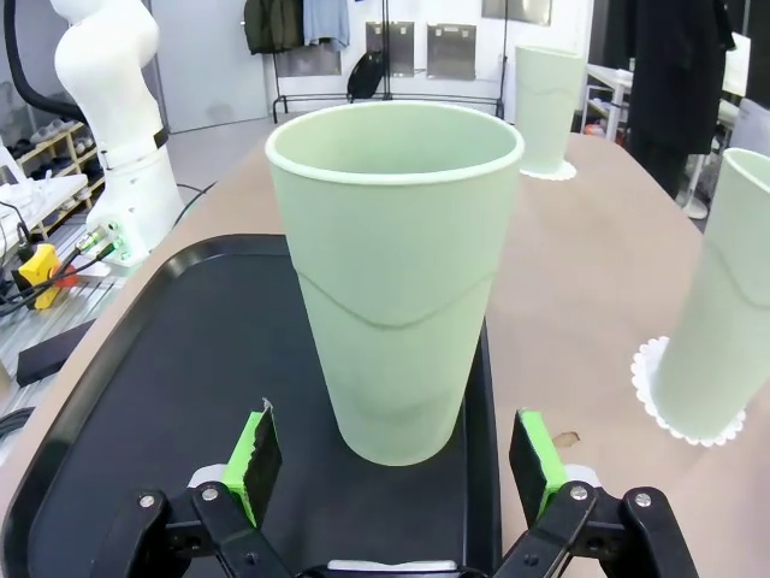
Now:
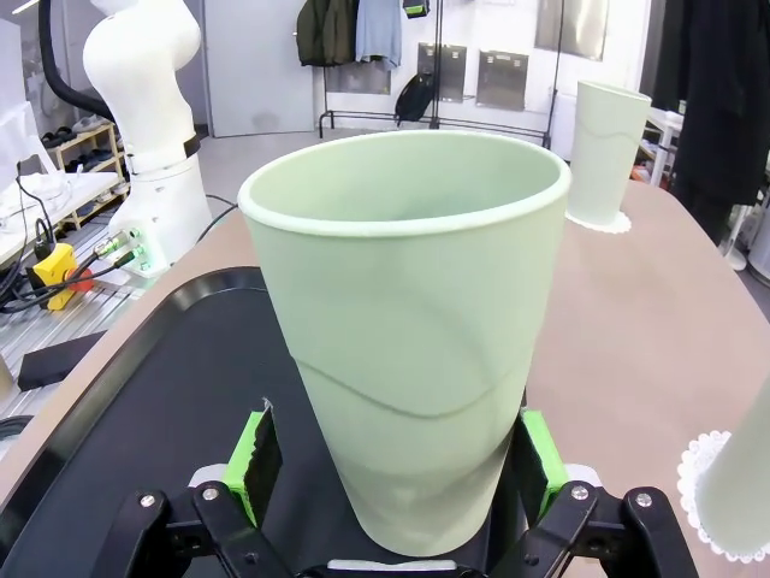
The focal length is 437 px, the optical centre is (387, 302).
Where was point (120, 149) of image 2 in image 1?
[83, 153]
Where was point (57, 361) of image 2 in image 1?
[51, 354]
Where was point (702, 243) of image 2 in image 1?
[646, 185]
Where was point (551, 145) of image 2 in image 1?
[505, 110]
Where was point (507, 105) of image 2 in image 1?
[458, 75]
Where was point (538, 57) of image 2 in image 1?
[486, 26]
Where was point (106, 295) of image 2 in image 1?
[90, 288]
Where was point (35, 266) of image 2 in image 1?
[20, 268]
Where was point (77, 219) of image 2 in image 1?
[44, 229]
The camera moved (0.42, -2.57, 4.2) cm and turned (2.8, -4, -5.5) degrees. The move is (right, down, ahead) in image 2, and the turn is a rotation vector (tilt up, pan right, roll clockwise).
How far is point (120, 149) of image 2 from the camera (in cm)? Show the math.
Same point in image 1: (83, 153)
Lens distortion: too large to triangulate
Depth by eye ≈ 251.3 cm
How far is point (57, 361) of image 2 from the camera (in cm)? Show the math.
Same point in image 1: (51, 354)
Lens distortion: too large to triangulate
Depth by eye ≈ 43.7 cm
